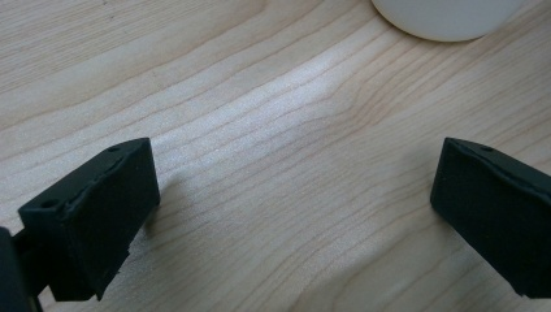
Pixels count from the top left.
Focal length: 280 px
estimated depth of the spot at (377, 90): 113 millimeters
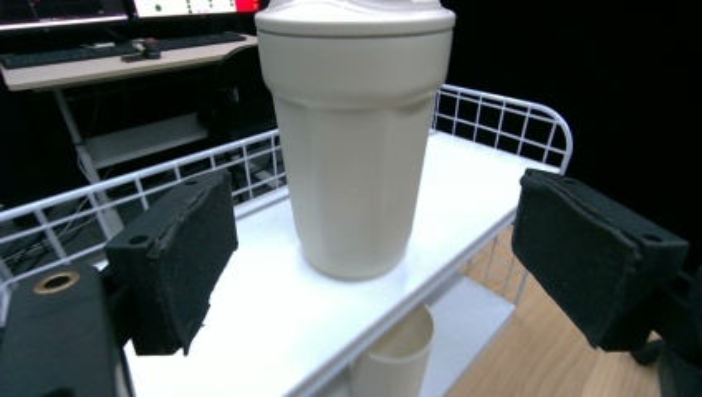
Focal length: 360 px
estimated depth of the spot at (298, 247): 243 millimeters
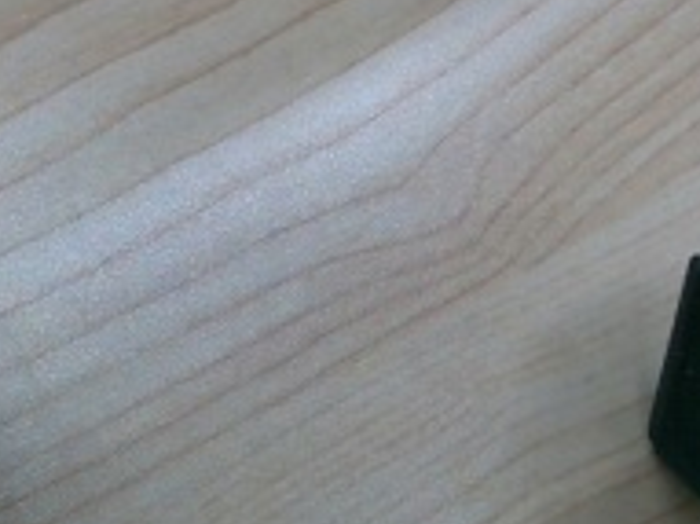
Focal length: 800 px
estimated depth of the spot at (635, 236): 115 millimeters
